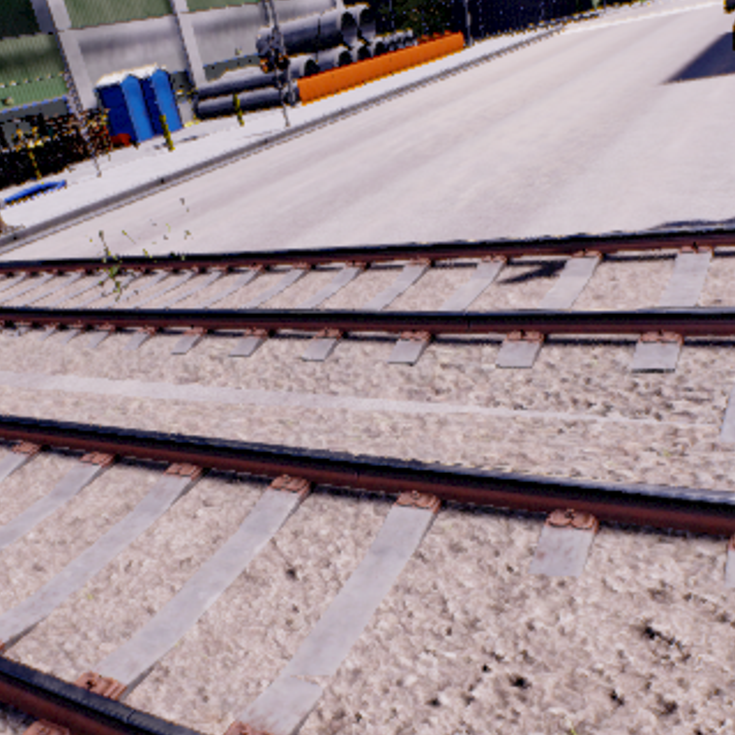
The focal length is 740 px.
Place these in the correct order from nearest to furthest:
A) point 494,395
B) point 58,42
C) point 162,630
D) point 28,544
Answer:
point 162,630 → point 28,544 → point 494,395 → point 58,42

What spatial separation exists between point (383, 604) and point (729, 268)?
5.10 metres

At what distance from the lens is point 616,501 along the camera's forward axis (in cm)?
388

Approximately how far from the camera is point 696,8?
44.1m

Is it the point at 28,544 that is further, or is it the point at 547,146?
the point at 547,146

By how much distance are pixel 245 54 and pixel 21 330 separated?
1538 inches

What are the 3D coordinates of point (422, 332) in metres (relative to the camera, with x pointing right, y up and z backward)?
(0.48, 0.28, -6.66)

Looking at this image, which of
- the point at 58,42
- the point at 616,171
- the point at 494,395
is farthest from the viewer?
the point at 58,42

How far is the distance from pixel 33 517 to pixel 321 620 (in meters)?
2.66

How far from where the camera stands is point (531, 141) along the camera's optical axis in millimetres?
15784

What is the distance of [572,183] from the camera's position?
38.6 feet

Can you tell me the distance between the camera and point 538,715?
288cm

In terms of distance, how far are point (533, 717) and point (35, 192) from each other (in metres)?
23.2

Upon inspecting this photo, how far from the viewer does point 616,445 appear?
4691mm

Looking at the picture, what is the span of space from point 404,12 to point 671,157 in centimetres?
6147

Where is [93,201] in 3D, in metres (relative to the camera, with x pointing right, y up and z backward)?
(-6.88, 4.05, -18.66)

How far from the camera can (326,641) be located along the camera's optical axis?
11.4 feet

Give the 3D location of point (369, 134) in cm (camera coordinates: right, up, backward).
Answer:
(2, 659, -2210)

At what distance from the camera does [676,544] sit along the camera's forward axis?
365 cm

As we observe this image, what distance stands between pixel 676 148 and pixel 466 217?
4059mm

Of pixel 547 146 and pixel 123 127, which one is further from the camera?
pixel 123 127

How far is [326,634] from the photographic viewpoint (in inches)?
139
